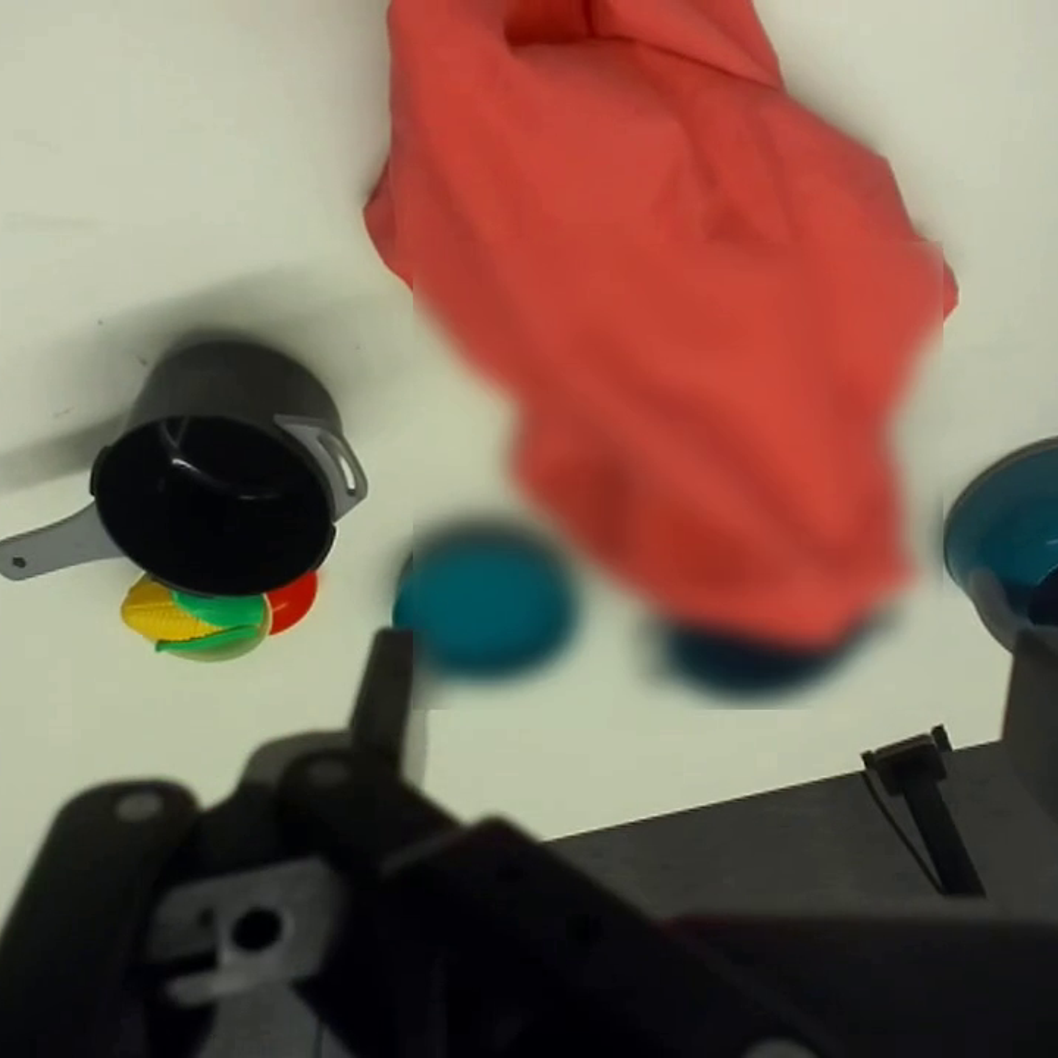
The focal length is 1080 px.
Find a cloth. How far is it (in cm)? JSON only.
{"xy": [661, 254], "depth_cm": 45.3}
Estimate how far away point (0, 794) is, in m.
0.774
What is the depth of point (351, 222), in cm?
52.3
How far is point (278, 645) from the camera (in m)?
0.698
